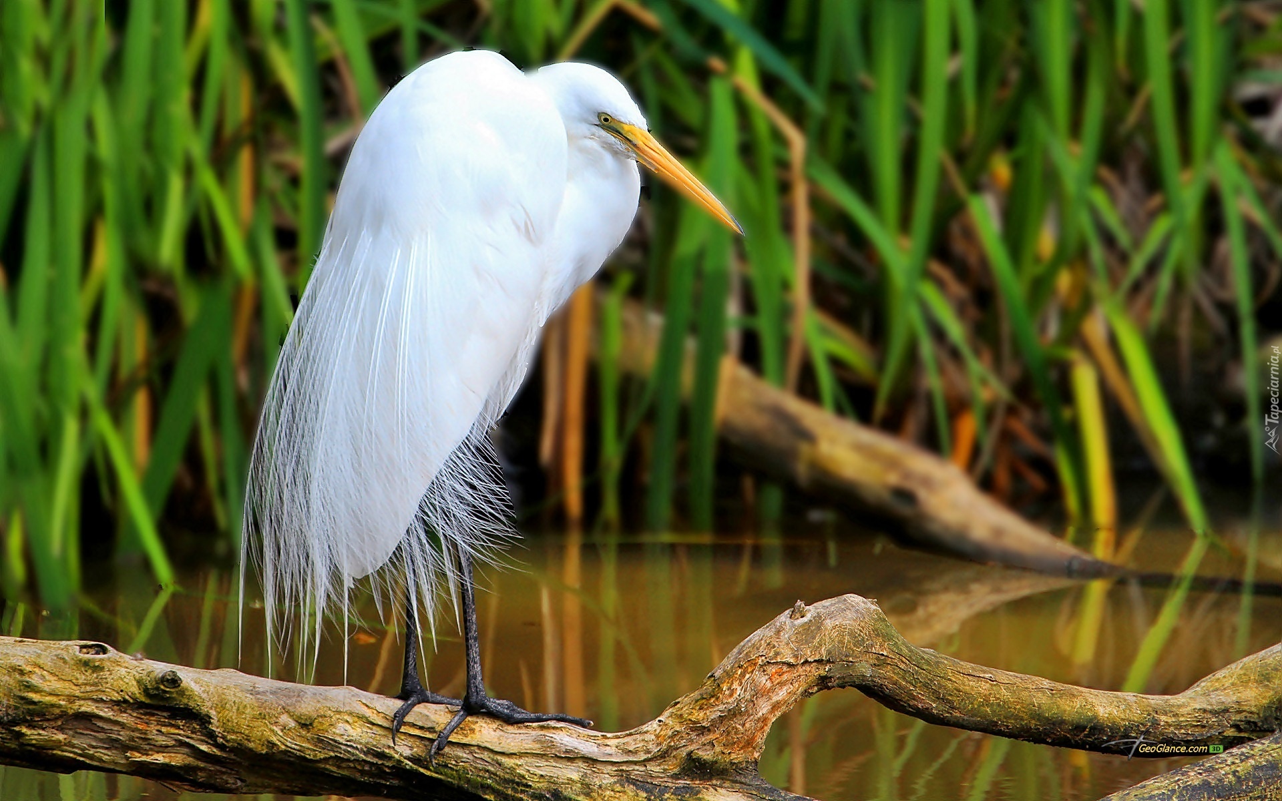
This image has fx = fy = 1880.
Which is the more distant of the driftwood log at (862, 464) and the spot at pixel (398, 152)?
The driftwood log at (862, 464).
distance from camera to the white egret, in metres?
1.86m.
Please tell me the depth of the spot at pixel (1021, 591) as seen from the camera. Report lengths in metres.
2.53m.
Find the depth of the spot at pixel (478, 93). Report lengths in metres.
1.90m.
